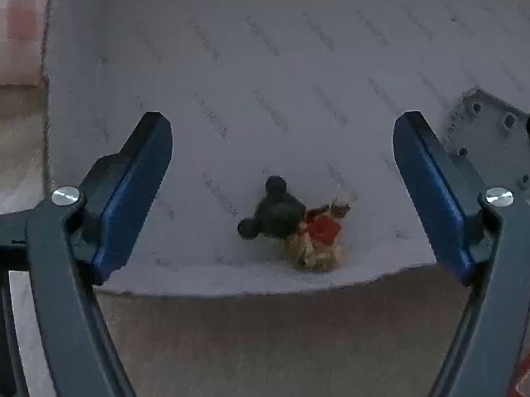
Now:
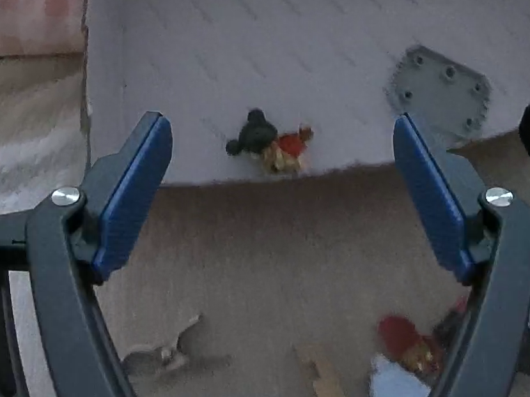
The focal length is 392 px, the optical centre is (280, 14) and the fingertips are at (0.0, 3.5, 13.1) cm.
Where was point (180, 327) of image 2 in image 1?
out of view
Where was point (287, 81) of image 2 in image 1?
[315, 136]
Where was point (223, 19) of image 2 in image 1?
[232, 50]
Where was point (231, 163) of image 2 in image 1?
[245, 250]
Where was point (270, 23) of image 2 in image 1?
[292, 57]
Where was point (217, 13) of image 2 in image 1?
[224, 43]
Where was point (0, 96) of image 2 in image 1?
out of view
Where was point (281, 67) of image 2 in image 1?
[309, 119]
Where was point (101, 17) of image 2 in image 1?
[70, 42]
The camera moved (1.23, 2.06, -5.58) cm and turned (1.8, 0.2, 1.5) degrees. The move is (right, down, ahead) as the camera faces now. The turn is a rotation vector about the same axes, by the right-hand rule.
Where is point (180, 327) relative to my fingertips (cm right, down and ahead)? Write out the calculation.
In image 1: out of view, so can't triangulate
Depth ≈ 13.6 cm
Right of the camera ≈ -4.7 cm
Down from the camera ≈ 14.7 cm
From the fingertips = (right, down, depth) - fingertips = (-4.7, 14.7, 13.6) - (0.0, 3.5, 13.1) = (-4.7, 11.2, 0.5) cm
Would the fingertips close on that exact spot? no
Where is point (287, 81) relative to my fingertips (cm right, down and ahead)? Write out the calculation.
In image 1: (315, 136)
Lens distortion: small
Corrected for the turn = (315, 136) rotated by (-1.8, -0.2, -1.5) degrees = (317, 149)
Parallax in y = 149 - 81 = 68 px
Pixels from centre = 149 - 14 = 135 px
Depth = (focal length × move down - pixels from centre × move ahead) / parallax = (392 × 2.06 - 135 × (-5.58)) / 68 = (807.52 - (-753.3)) / 68 = 1560.82 / 68 = 23.0 cm
Right of the camera = (x - centre x) × depth / focal length = (287 - 280) × 23.0 / 392 = 0.4 cm
Down from the camera = (y - centre y) × depth / focal length = (81 - 14) × 23.0 / 392 = 3.9 cm
From the fingertips = (right, down, depth) - fingertips = (0.4, 3.9, 23.0) - (0.0, 3.5, 13.1) = (0.4, 0.4, 9.9) cm
Would the fingertips close on that exact spot? no
